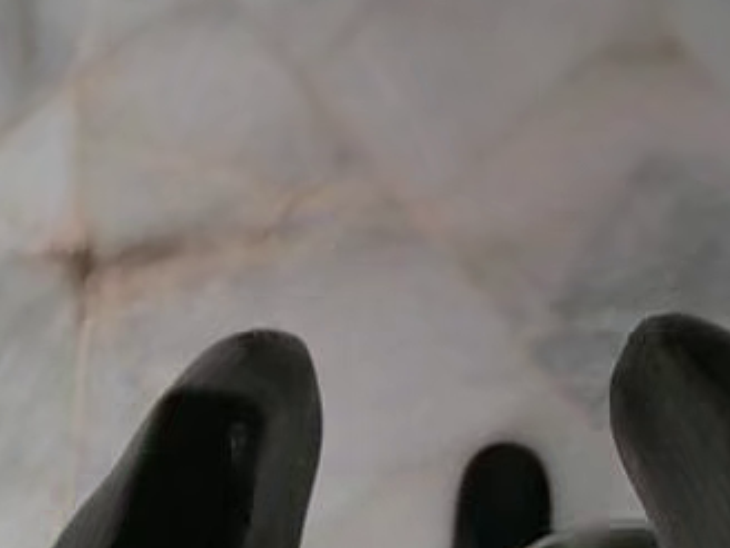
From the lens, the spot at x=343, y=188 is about 702 millimetres away.
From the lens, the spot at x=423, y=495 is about 658 millimetres away.
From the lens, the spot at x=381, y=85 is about 723 millimetres away.
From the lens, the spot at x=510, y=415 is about 665 millimetres away.
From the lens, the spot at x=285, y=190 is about 703 millimetres away.
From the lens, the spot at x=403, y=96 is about 720 millimetres away.
